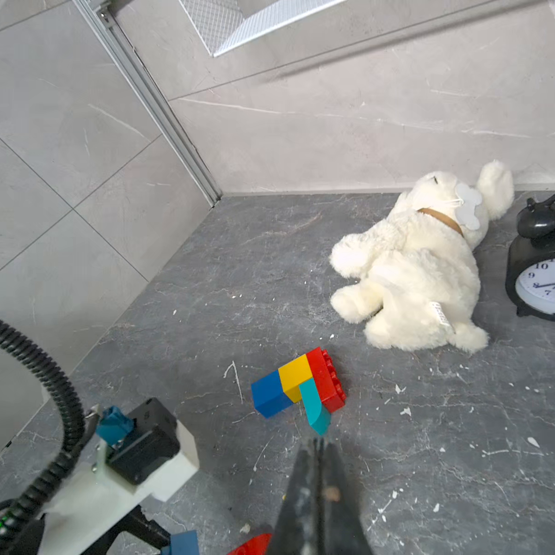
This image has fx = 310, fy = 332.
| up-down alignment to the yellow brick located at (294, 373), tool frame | Down 0.169 m |
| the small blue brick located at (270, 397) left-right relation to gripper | Left |
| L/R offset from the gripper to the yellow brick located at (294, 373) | Left 0.036 m |
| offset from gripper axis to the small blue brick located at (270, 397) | Left 0.063 m; down 0.186 m |
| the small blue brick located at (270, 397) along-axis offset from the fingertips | 0.199 m |
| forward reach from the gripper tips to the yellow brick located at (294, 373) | 0.218 m |
